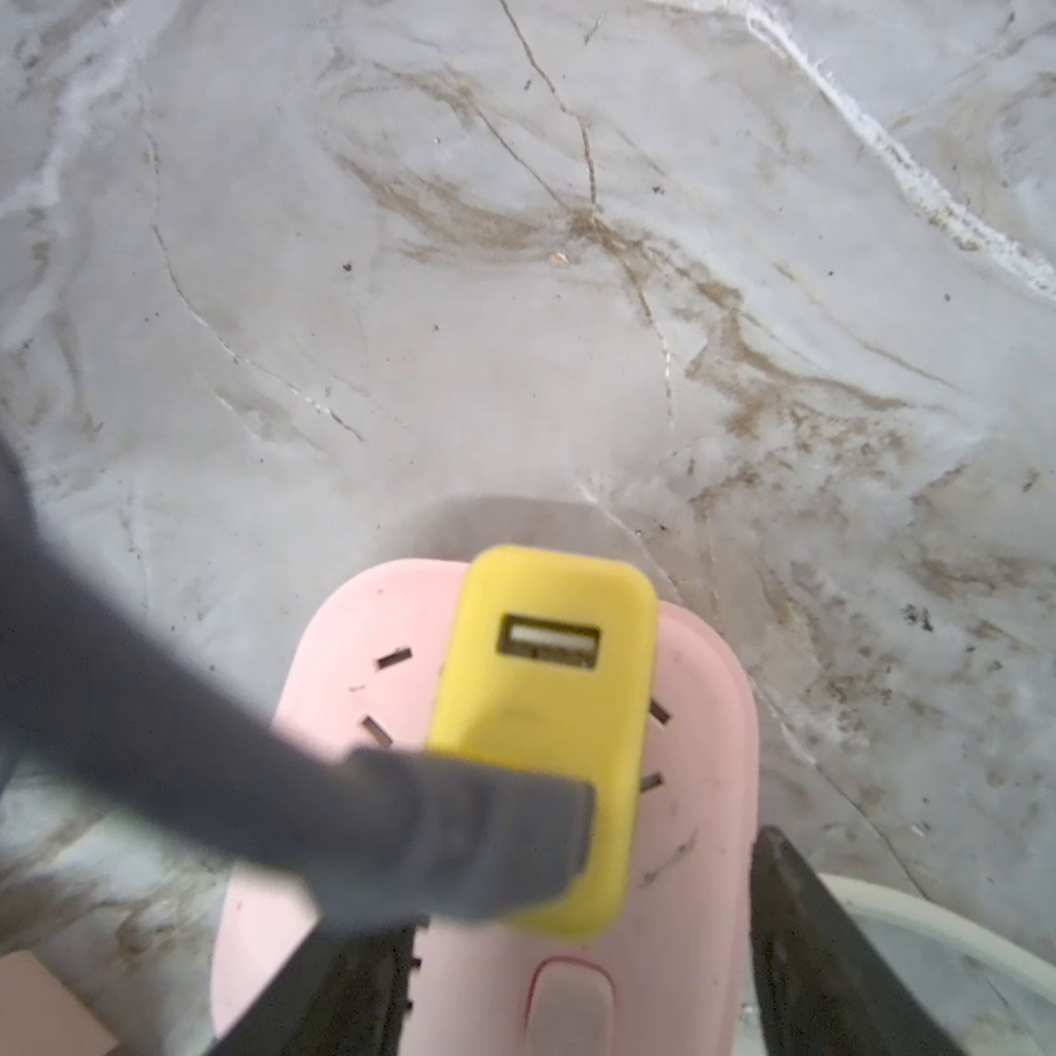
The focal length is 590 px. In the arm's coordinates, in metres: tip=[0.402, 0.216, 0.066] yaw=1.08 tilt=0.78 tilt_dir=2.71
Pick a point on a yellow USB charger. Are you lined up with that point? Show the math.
Yellow USB charger: pixel (546, 712)
Spot straight below the gripper: (587, 862)
Gap right in the picture ≈ -0.004 m
Gap up in the picture ≈ 0.020 m
Picture right, in the arm's axes = (cos(yaw), sin(yaw)) = (cos(1.08), sin(1.08)) = (0.471, 0.882)
Picture up, in the arm's axes = (-sin(yaw), cos(yaw)) = (-0.882, 0.471)
Move = gap right × picture right + gap up × picture up = -0.004 × (0.471, 0.882) + 0.020 × (-0.882, 0.471) = (-0.020, 0.006) m
Target = tip + move = (0.402, 0.216) + (-0.020, 0.006) = (0.382, 0.222) m
Distance to move = √((-0.020)² + 0.006²) = 0.021 m
Lined up (within 0.02 m)? 0.021 ≥ 0.02, so no
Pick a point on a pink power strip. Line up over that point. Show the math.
Pink power strip: pixel (344, 694)
Spot straight below the gripper: (587, 862)
Gap right in the picture ≈ -0.051 m
Gap up in the picture ≈ 0.025 m
Picture right, in the arm's axes = (cos(yaw), sin(yaw)) = (cos(1.08), sin(1.08)) = (0.471, 0.882)
Picture up, in the arm's axes = (-sin(yaw), cos(yaw)) = (-0.882, 0.471)
Move = gap right × picture right + gap up × picture up = -0.051 × (0.471, 0.882) + 0.025 × (-0.882, 0.471) = (-0.046, -0.033) m
Target = tip + move = (0.402, 0.216) + (-0.046, -0.033) = (0.356, 0.183) m
Distance to move = √((-0.046)² + (-0.033)²) = 0.057 m
Lined up to begin with (within 0.02 m)? 0.057 ≥ 0.02, so no
